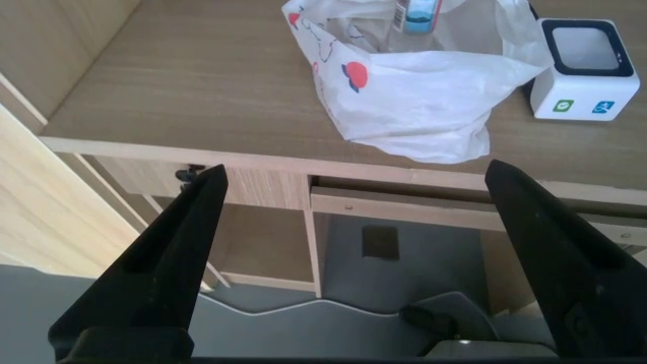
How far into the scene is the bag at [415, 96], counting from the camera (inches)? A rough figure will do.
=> 12 inches
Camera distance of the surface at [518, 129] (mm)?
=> 405 millimetres
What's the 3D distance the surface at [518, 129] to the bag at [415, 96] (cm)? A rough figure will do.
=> 17 centimetres
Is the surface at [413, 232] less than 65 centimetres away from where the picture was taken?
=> nope
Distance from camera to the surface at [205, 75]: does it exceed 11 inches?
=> yep
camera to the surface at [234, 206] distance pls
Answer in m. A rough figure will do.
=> 1.02 metres
